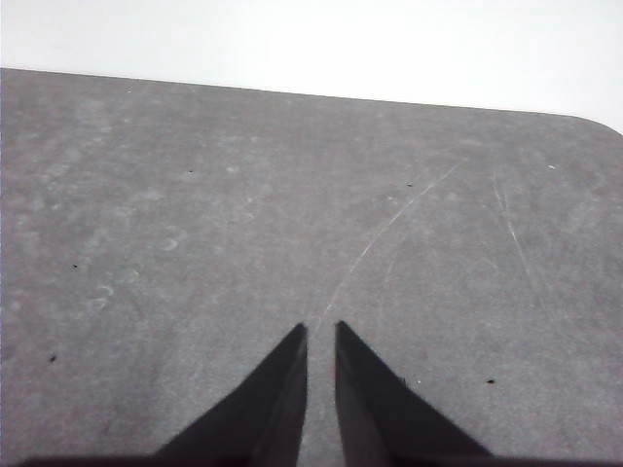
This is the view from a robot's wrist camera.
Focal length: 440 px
Operator: Please determine whether point (106,177) is closer to the camera than point (183,363).
[1] No
[2] Yes
Robot: 1
Operator: Compute the depth of point (270,453) in camera coordinates.
[1] 7.6 in
[2] 3.0 in
[3] 4.8 in
Robot: 2
Operator: How far is point (444,204) from me, looking through this camera?
[1] 7.9 in
[2] 17.1 in
[3] 36.9 in
Robot: 2
Operator: I need to know which is nearer the camera, point (421,415) or point (564,87).
[1] point (564,87)
[2] point (421,415)
Robot: 2
Operator: Tell me how far it is between point (270,453) and point (421,415).
[1] 0.5 in
[2] 1.0 in
Robot: 2
Operator: How far is point (564,87) to point (106,177)?
[1] 12.6 in
[2] 51.6 in
[3] 6.2 in
[4] 25.5 in
Robot: 4
